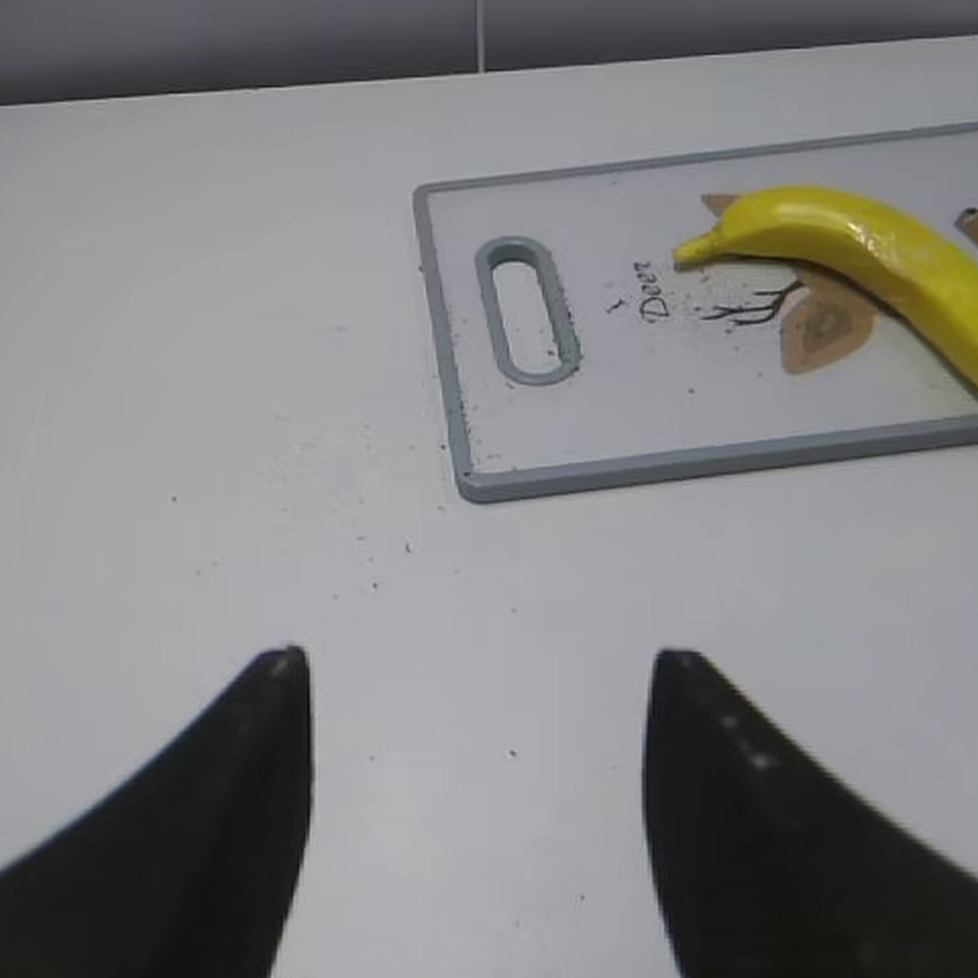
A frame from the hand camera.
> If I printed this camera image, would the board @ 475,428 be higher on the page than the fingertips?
Yes
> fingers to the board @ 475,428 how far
13.2 inches
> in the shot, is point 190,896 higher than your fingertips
No
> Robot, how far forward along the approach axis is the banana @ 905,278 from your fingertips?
14.3 inches
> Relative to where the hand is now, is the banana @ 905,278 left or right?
Right
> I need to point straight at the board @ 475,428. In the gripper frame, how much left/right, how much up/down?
0.1 inches to the right; 2.9 inches down
